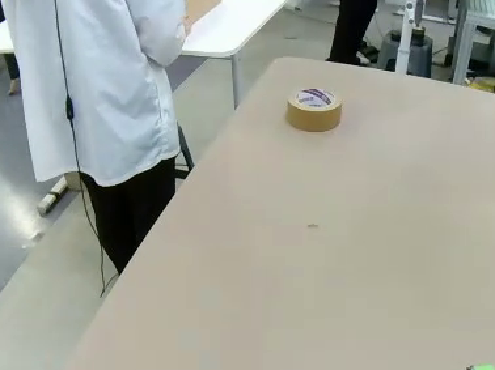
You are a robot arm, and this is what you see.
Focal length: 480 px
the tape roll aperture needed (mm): 105
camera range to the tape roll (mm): 884
